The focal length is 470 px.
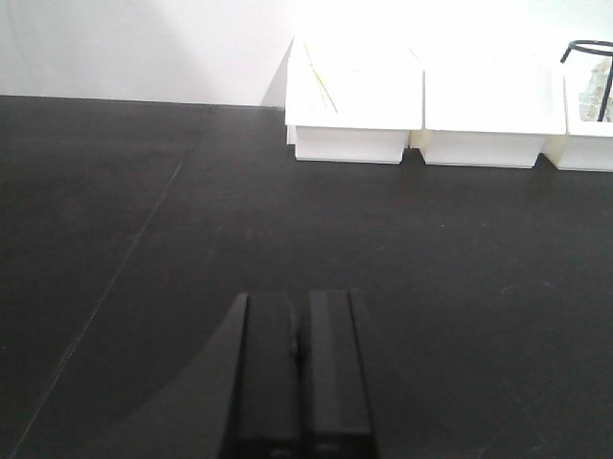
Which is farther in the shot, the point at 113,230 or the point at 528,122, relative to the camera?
the point at 528,122

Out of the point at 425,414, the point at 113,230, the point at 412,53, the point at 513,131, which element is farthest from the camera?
the point at 412,53

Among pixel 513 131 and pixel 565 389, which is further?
pixel 513 131

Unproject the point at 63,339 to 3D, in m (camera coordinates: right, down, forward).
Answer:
(-0.156, 0.088, 0.315)

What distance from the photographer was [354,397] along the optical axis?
0.249ft

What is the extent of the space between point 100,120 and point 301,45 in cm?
30.7

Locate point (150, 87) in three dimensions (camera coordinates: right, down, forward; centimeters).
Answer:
(-23.5, -19.1, 75.1)

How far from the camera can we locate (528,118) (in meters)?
0.529

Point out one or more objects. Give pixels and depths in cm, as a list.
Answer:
- black table [145,240]: 41.7 cm

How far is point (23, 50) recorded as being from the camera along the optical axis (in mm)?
726

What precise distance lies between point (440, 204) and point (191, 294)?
0.897 ft

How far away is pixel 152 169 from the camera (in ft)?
1.766

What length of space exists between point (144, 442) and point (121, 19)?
74.9cm

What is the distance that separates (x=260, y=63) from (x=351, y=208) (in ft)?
1.162

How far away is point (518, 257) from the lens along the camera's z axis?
41.6 cm

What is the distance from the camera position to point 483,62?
2.288ft

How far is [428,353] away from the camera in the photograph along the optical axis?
0.315m

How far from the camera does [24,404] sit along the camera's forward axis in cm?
27.2
